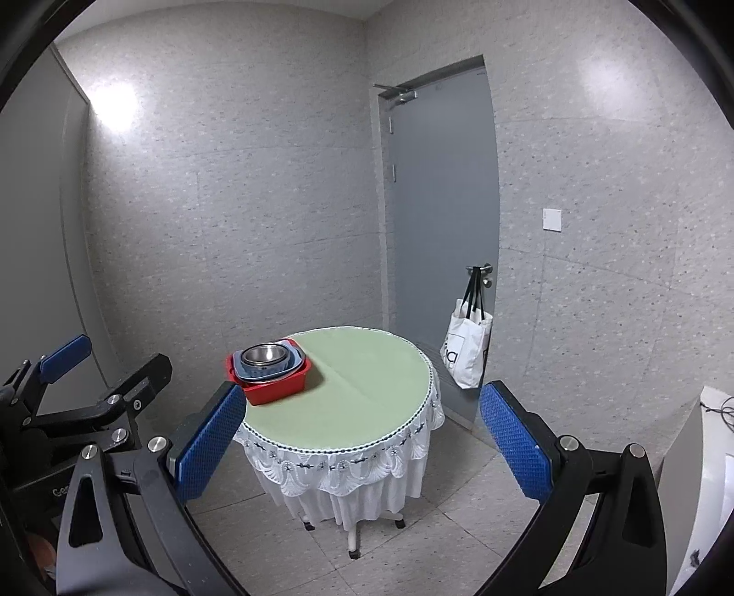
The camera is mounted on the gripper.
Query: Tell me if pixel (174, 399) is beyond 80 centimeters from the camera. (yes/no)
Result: yes
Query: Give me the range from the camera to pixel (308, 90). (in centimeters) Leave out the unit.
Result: 138
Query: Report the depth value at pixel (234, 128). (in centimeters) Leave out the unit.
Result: 123
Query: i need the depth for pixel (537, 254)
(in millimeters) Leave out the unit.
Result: 1056
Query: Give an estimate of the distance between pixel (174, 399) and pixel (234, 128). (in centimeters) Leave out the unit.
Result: 166
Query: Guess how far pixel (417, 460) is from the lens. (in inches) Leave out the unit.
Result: 28
